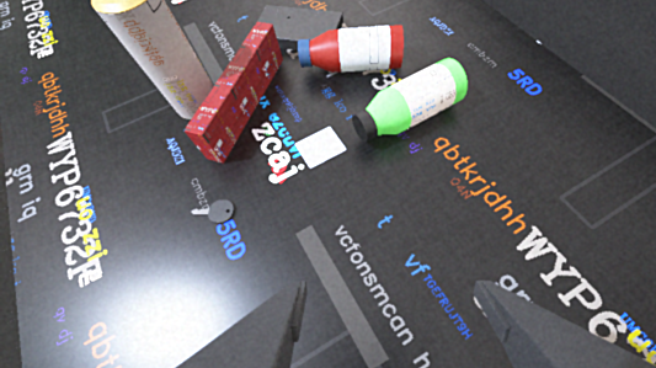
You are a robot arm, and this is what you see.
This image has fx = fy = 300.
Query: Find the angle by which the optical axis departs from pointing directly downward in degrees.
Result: 30
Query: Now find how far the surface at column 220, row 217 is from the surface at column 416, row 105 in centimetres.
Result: 23
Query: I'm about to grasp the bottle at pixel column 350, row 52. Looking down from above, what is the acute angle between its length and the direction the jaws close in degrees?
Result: 1
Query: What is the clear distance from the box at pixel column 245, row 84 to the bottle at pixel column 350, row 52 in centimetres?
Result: 3
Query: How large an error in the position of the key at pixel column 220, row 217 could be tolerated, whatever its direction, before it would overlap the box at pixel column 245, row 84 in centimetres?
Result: 5
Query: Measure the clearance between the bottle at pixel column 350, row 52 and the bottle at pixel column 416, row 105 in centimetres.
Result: 3
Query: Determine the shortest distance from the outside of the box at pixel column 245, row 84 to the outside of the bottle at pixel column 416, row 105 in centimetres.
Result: 12
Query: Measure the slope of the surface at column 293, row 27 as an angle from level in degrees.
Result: 0
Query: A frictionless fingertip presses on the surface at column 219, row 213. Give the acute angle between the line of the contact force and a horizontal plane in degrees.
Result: 89
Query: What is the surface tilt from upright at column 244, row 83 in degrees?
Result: 1
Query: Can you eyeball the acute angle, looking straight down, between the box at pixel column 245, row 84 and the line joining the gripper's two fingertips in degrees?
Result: 71
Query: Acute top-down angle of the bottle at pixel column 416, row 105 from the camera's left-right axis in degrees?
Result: 29
